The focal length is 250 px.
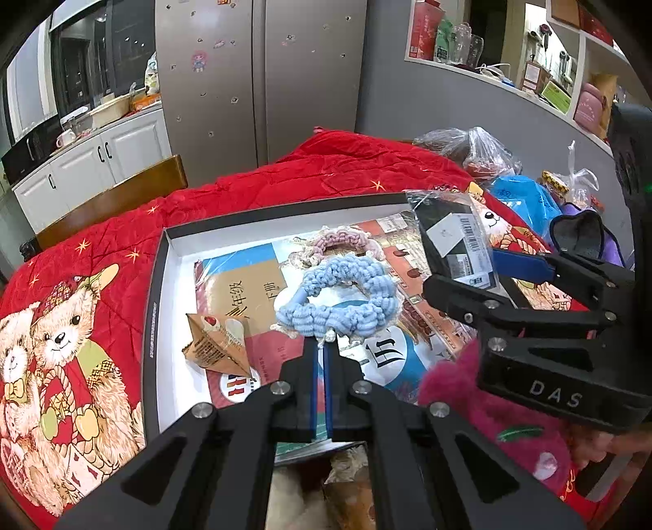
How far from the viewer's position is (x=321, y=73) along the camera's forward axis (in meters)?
0.83

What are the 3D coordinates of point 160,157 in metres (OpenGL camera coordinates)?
(-0.920, 0.664, -1.126)

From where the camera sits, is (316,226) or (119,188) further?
(119,188)

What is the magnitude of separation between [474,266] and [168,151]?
60.73 inches

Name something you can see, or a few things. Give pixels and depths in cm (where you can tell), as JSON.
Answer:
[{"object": "box", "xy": [152, 310], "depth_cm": 15.6}, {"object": "paper wedge", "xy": [216, 343], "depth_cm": 13.9}, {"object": "books", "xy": [241, 285], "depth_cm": 20.7}, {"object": "blue ring", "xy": [340, 300]}, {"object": "pink ring", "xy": [341, 238]}]

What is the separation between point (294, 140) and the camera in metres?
1.04

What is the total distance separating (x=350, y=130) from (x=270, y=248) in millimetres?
1120

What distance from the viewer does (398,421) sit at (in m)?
0.06

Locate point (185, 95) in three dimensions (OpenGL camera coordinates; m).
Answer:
(-0.523, 0.690, -0.686)

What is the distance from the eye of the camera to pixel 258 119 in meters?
0.90

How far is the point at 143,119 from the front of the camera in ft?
2.99

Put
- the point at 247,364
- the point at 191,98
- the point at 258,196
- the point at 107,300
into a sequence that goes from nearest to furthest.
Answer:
the point at 247,364, the point at 107,300, the point at 258,196, the point at 191,98

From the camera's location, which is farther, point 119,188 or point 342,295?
point 119,188

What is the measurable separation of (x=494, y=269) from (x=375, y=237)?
0.14m

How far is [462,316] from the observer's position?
0.333 ft

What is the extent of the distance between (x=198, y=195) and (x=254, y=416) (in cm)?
31.5

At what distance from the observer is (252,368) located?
0.16 meters

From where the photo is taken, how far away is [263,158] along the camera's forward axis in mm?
1060
